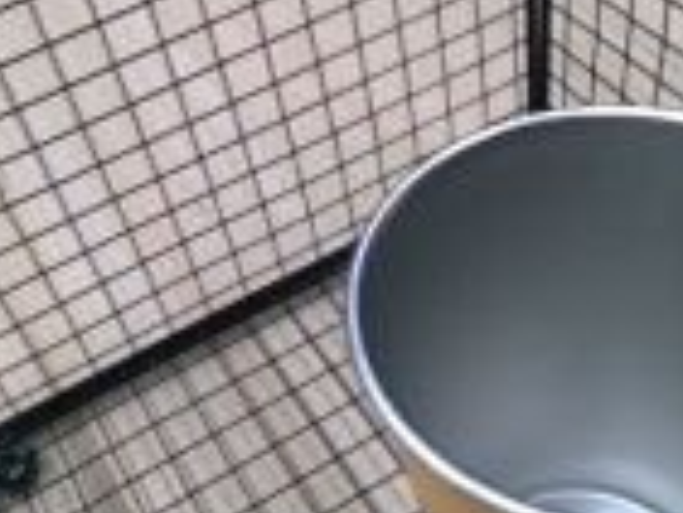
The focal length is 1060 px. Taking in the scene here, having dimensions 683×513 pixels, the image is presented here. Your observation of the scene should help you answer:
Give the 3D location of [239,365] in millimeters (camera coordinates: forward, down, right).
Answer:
(313, 32, -30)

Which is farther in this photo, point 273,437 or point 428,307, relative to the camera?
point 273,437

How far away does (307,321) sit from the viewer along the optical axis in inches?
12.67

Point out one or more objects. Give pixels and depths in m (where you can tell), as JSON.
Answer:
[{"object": "cup", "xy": [627, 447], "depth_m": 0.258}, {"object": "basket", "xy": [196, 133]}]

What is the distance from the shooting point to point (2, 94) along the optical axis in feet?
1.388

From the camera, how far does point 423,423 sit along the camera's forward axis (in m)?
0.215

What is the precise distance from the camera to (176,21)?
44.1 centimetres

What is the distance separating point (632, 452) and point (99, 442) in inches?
5.72

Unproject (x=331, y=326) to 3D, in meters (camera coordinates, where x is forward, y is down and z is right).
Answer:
(0.319, 0.021, -0.003)

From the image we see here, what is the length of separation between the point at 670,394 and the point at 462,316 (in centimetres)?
5.6

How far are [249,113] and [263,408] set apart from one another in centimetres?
13.4

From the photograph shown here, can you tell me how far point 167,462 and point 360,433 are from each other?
5.4 cm

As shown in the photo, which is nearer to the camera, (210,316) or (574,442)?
(574,442)

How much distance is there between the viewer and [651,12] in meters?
0.401

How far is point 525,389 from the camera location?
0.788ft

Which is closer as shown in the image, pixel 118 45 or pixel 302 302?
pixel 302 302

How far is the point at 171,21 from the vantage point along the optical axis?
0.442m

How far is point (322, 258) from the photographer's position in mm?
334
